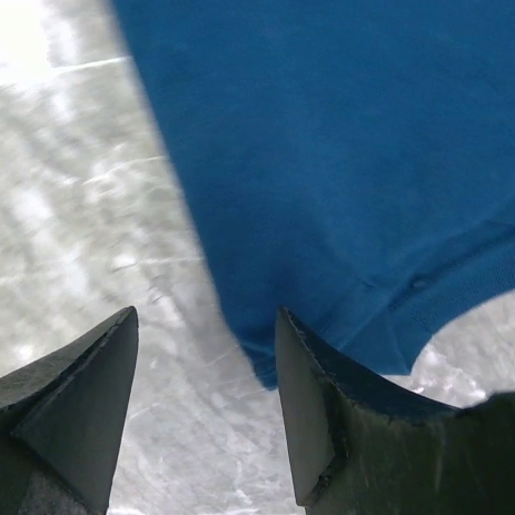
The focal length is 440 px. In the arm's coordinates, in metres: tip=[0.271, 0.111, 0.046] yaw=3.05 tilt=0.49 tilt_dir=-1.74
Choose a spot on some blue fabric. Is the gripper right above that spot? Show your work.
Blue fabric: pixel (368, 150)
Where the gripper would land: (204, 277)
Offset right in the image ≈ 0.058 m
Offset up in the image ≈ 0.053 m
Image right, in the arm's axes = (cos(yaw), sin(yaw)) = (cos(3.05), sin(3.05)) = (-0.996, 0.091)
Image up, in the arm's axes = (-sin(yaw), cos(yaw)) = (-0.091, -0.996)
Move = offset right × image right + offset up × image up = 0.058 × (-0.996, 0.091) + 0.053 × (-0.091, -0.996) = (-0.063, -0.048) m
New position = tip + move = (0.271, 0.111) + (-0.063, -0.048) = (0.208, 0.063) m
Length of the move = √((-0.063)² + (-0.048)²) = 0.079 m
Lined up (within 0.02 m)? 0.079 ≥ 0.02, so no
